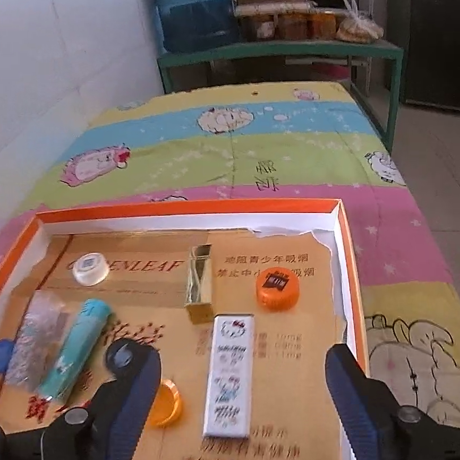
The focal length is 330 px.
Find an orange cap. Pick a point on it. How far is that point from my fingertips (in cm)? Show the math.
Where the fingertips would meet: at (249, 354), depth ≈ 12.9 cm
Orange cap: at (277, 288), depth ≈ 21.6 cm
Forward = object depth − fingertip depth = 21.6 − 12.9 = 8.7 cm
Right of the fingertips ≈ 1.9 cm
Down from the fingertips ≈ -2.1 cm
Straight-line distance = √(forward² + right² + down²) = √(8.7² + 1.9² + (-2.1)²) = 9.1 cm
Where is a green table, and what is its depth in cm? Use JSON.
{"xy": [282, 48], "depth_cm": 85.8}
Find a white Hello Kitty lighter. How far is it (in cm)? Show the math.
Position in the image: (230, 375)
Opposite edges: (208, 374), (252, 378)
Apparent size = √((252 − 208)² + (378 − 374)²) = 44 px
Real size ≈ 2.5 cm
Depth = focal length × real size ÷ apparent size = 330 × 2.5 ÷ 44 = 18.8 cm
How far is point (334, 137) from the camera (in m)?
0.393
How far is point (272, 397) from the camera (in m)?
0.180
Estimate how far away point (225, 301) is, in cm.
22.9
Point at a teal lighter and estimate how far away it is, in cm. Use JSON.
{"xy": [79, 351], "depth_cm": 19.5}
